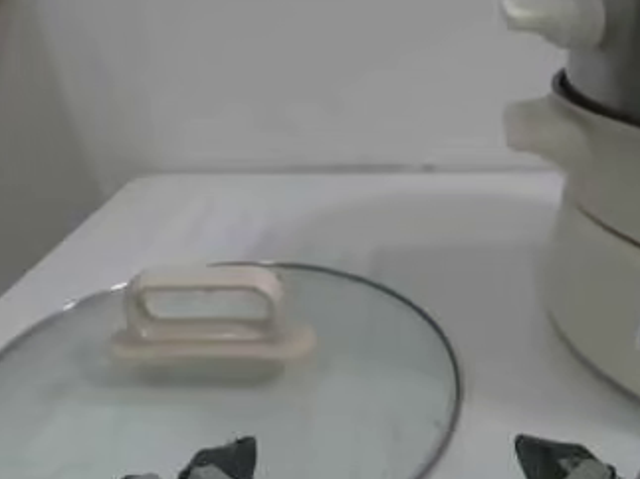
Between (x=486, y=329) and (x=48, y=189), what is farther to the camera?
(x=48, y=189)

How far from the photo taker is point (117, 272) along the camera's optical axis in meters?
0.526

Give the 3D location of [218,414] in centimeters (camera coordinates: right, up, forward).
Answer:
(-5.5, -9.6, 35.4)

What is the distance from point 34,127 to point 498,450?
622 millimetres

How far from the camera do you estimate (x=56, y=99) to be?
28.42 inches

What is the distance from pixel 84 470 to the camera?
1.048 ft

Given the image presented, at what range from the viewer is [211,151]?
0.729 m

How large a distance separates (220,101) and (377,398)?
1.447ft

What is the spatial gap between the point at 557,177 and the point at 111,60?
478 millimetres

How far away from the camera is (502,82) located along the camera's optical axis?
0.666m

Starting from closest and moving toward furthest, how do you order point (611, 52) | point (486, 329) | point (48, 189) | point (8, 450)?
point (611, 52) < point (8, 450) < point (486, 329) < point (48, 189)

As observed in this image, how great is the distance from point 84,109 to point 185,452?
50.1 centimetres

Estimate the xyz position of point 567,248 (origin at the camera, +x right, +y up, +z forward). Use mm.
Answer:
(144, -5, 373)

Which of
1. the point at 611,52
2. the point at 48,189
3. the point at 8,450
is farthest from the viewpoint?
the point at 48,189

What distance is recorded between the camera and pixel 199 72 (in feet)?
2.285

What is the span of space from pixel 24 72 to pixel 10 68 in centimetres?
1.4

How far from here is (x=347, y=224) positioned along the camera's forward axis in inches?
23.18

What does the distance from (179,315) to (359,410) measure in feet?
0.398

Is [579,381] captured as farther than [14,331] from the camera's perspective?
No

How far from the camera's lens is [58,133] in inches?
29.02

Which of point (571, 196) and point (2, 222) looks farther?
point (2, 222)

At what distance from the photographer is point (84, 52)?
0.700 metres

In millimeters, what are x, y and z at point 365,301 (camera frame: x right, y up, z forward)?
(32, -44, 454)
